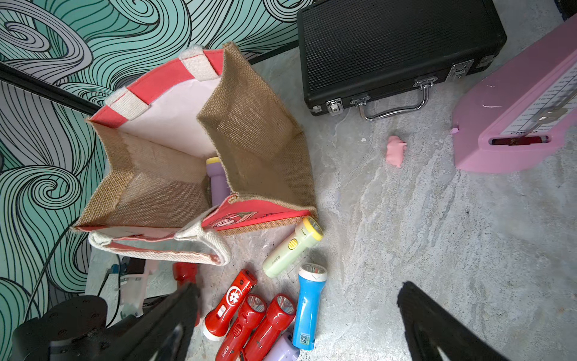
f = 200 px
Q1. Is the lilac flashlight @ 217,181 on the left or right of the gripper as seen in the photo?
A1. left

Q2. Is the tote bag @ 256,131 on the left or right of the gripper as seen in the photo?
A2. left

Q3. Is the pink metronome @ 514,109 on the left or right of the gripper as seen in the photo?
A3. right

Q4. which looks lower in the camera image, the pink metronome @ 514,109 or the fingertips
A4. the fingertips

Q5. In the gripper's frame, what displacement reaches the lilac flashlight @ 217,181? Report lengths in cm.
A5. left by 15.4, then down by 9.7, then forward by 29.6

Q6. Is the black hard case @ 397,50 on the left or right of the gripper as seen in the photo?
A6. right

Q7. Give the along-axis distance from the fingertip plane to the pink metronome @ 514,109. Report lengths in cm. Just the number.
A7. 16.2

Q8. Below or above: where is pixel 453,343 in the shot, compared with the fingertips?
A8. below

